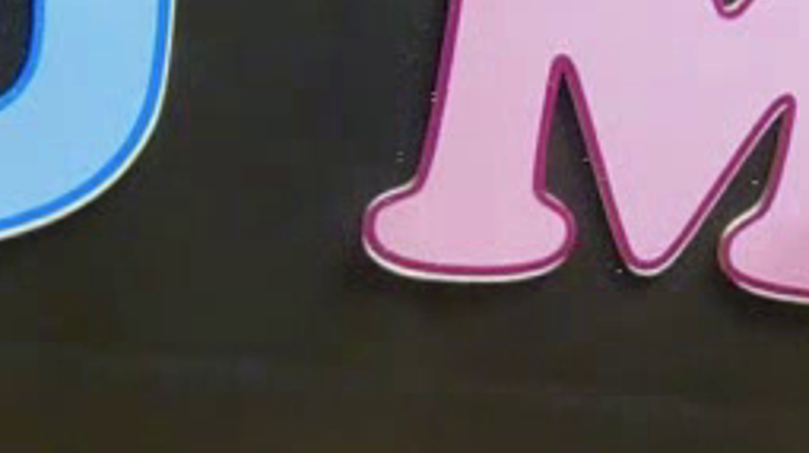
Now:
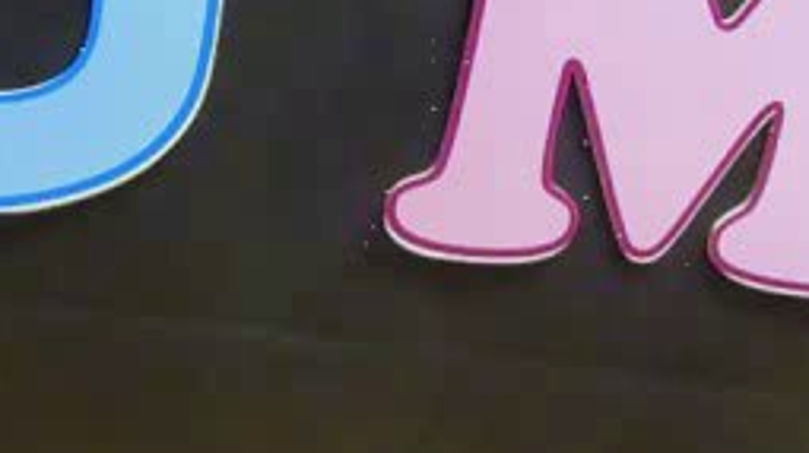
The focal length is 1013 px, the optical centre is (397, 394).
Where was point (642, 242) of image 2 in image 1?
[646, 252]
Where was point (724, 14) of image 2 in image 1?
[726, 1]
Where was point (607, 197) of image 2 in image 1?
[606, 205]
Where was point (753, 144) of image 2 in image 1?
[763, 142]
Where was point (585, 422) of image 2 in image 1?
[592, 446]
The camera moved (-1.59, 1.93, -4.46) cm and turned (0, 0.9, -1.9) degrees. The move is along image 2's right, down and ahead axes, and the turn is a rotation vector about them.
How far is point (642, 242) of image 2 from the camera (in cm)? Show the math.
Match in image 1: (646, 252)
Lens distortion: too large to triangulate
Estimated depth ≈ 59.8 cm
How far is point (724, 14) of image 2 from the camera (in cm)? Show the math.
Match in image 1: (726, 1)
Lens distortion: too large to triangulate
Estimated depth ≈ 53.6 cm
